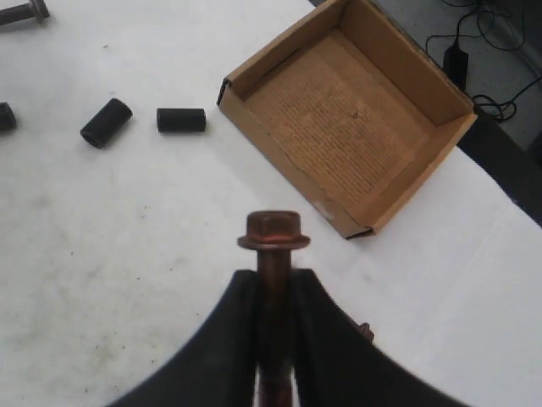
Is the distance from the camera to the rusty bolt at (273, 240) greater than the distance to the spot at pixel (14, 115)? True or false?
false

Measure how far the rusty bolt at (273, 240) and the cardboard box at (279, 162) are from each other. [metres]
0.206 metres

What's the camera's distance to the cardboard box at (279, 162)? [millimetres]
311 millimetres

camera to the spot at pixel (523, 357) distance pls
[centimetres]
33.6 centimetres

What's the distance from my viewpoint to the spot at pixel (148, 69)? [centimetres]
32.1 centimetres

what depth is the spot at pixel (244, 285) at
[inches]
4.1 inches

